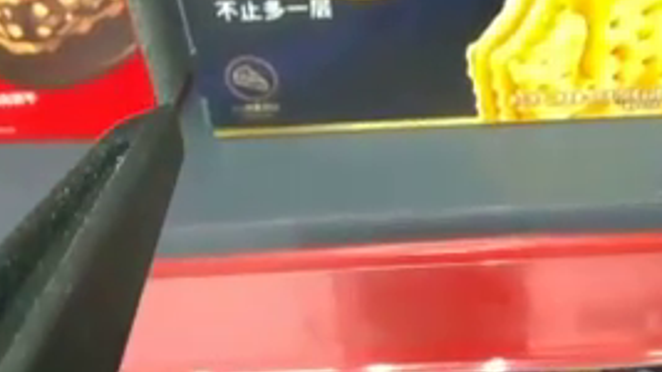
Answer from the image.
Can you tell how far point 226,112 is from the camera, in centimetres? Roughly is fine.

about 27 cm

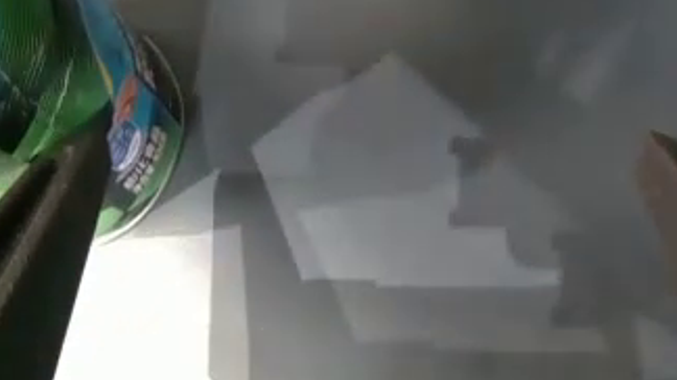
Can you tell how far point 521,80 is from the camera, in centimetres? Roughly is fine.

about 20 cm

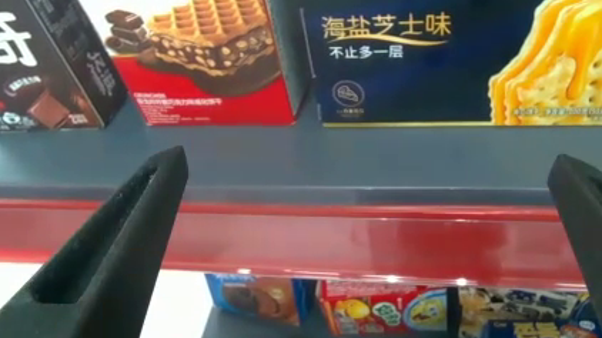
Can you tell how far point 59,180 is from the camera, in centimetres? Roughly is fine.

about 27 cm

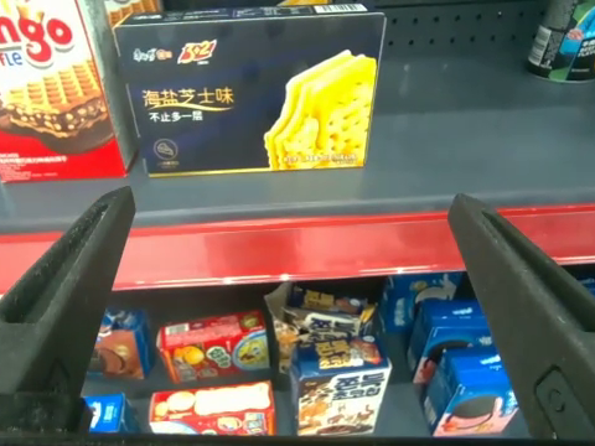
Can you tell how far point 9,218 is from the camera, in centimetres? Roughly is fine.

about 24 cm

